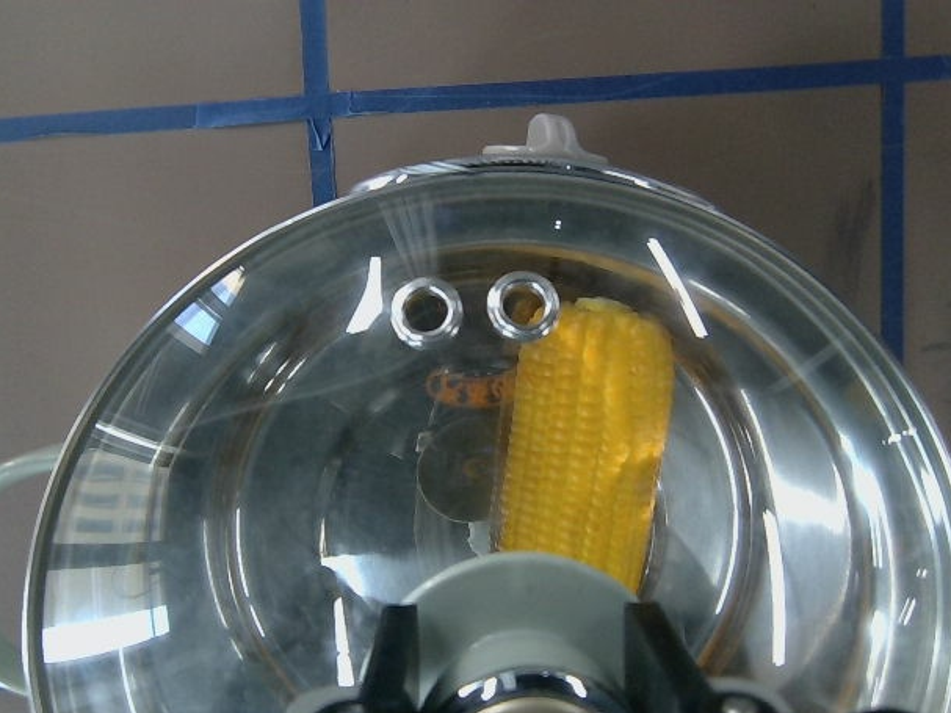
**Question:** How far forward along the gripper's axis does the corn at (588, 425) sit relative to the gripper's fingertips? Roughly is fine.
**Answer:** about 6 centimeters

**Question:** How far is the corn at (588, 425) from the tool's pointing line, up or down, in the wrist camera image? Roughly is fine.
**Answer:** up: 4 centimeters

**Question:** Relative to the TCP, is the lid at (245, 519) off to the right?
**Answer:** no

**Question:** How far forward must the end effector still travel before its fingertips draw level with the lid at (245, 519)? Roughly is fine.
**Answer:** about 9 centimeters

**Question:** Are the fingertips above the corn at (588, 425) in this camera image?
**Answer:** no

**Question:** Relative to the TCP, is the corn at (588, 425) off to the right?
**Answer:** yes

